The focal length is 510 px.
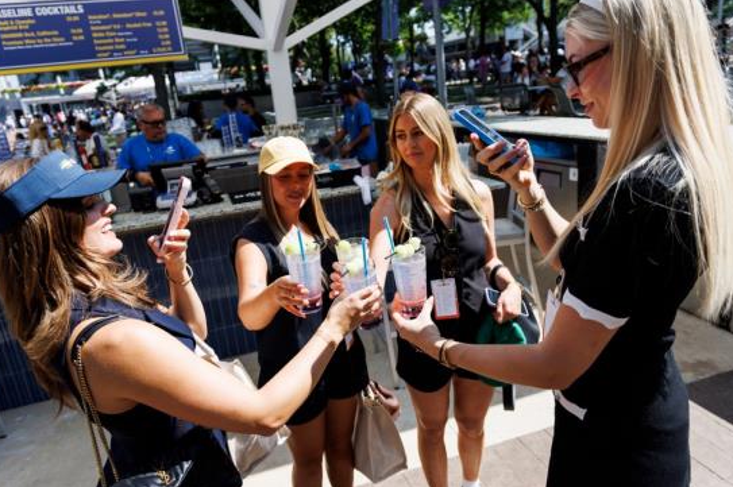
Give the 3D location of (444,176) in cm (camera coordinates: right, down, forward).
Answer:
(35, -30, 227)

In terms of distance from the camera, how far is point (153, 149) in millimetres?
5241

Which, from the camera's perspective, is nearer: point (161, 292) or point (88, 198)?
point (88, 198)

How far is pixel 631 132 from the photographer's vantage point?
3.54 ft

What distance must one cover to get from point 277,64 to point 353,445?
4.79 meters

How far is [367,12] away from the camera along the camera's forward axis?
818 inches

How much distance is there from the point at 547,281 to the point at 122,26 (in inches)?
208

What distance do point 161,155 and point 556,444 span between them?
4.87 m

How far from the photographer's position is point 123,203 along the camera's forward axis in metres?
4.04

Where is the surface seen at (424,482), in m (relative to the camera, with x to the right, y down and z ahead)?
(0.31, 1.28, 2.71)

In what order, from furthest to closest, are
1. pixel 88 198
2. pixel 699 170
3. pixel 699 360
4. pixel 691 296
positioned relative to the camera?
1. pixel 691 296
2. pixel 699 360
3. pixel 88 198
4. pixel 699 170

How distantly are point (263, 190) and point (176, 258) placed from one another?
17.1 inches

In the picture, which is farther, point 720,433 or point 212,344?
point 212,344

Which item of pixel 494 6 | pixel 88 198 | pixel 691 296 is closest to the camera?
pixel 88 198

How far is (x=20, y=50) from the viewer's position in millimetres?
5278

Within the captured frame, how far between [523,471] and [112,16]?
5.76 metres

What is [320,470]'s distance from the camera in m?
2.07

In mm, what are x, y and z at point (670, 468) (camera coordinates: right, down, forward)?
(731, 543, 1221)

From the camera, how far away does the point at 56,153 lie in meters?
1.40

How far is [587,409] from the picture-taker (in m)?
1.25

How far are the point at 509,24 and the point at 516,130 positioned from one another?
1315 inches

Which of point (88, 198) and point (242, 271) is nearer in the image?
point (88, 198)

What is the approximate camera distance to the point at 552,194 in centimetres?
578
